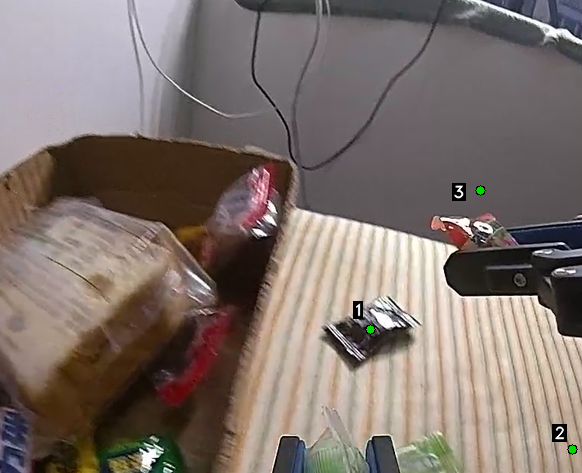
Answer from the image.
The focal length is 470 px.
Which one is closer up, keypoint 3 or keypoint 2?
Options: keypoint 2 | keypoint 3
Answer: keypoint 2
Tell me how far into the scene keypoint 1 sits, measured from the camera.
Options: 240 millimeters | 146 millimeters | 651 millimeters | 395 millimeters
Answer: 240 millimeters
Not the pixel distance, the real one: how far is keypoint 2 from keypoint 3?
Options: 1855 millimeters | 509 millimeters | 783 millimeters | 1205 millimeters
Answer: 509 millimeters
